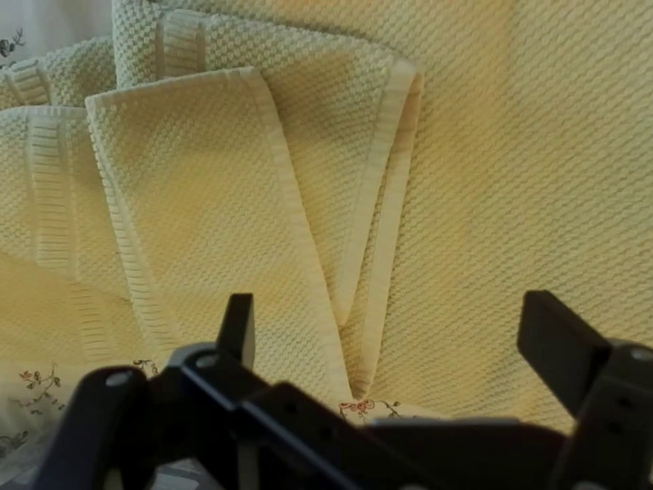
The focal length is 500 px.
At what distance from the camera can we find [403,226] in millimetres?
301

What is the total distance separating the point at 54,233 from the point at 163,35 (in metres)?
0.162

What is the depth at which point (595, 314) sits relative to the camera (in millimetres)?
277

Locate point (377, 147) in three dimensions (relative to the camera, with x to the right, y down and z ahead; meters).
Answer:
(0.029, -0.055, 0.284)

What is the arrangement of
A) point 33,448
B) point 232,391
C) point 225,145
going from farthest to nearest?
point 33,448
point 225,145
point 232,391

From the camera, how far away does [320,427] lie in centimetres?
8.6

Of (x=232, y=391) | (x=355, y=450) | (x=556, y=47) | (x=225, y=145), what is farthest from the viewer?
(x=225, y=145)

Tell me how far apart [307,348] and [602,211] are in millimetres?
191

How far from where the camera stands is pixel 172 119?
0.294 m

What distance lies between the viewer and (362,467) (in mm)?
75

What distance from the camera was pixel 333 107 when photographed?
0.920ft

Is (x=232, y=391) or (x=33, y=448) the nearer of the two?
(x=232, y=391)

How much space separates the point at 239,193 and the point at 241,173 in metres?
0.013

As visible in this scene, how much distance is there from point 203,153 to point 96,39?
0.335 feet

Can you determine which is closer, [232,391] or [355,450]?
[355,450]

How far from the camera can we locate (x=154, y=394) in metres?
0.108

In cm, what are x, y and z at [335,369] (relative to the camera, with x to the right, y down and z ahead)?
(0.6, 8.3, 33.3)

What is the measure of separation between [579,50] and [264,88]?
0.159m

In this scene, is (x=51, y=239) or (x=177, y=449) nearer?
(x=177, y=449)

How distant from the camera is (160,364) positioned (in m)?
0.373

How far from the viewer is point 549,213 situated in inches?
10.79

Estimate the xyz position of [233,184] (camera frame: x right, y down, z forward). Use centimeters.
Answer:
(-5.9, -3.8, 31.2)

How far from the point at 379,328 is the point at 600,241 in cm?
13.6
